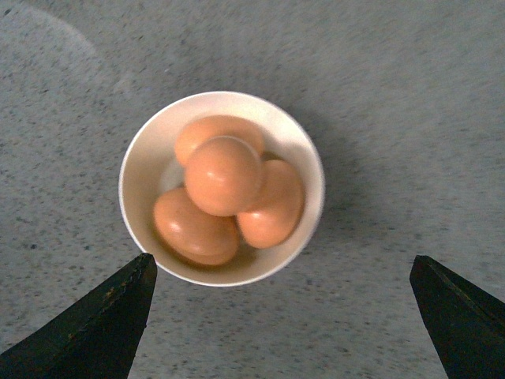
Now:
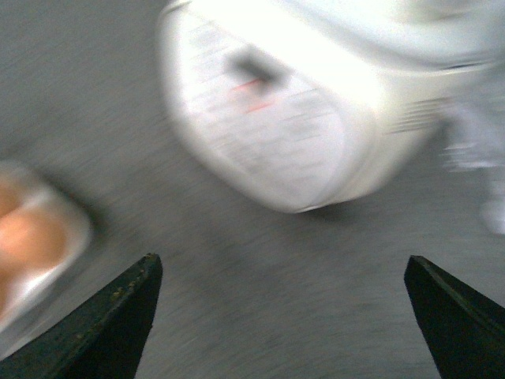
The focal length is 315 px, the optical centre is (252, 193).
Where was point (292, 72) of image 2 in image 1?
out of view
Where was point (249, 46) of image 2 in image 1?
out of view
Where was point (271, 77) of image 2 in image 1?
out of view
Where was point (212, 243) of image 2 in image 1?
out of view
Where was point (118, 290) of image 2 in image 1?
on the gripper
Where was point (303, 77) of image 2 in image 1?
out of view
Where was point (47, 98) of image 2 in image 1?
out of view
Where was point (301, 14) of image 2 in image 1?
out of view
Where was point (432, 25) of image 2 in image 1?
out of view
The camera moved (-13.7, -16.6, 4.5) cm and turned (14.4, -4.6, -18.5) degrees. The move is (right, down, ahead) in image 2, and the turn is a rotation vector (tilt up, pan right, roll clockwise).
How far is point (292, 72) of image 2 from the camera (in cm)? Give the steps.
Same point in image 1: out of view, so can't triangulate
Depth ≈ 15.1 cm
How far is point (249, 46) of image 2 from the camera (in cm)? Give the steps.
Same point in image 1: out of view, so can't triangulate
Depth ≈ 15.2 cm
